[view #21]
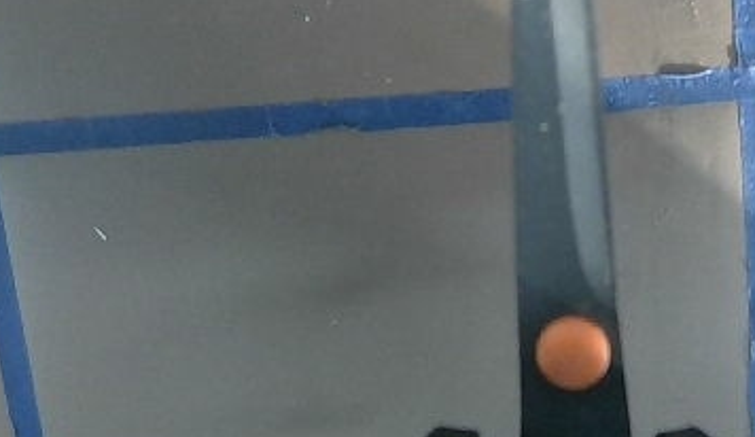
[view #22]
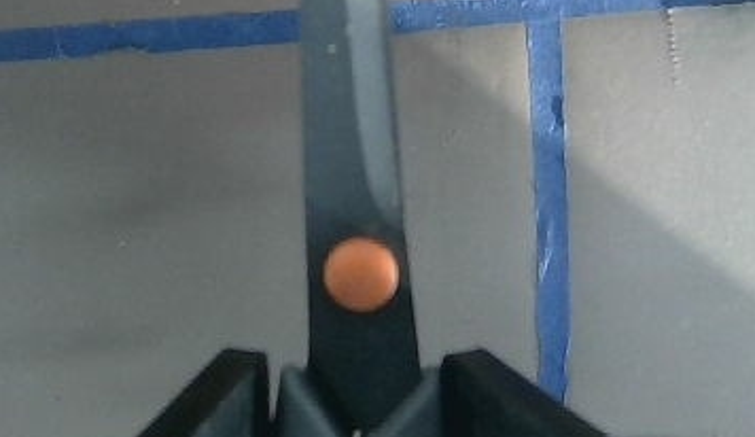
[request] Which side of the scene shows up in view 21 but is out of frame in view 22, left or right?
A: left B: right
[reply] A
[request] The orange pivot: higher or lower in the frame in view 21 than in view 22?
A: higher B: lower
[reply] B
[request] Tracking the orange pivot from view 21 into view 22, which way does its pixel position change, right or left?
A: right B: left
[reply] B
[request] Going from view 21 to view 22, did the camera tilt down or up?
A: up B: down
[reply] B
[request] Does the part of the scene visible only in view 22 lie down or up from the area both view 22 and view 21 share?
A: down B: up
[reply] A
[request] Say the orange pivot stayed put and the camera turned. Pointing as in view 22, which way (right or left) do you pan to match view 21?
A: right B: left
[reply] B
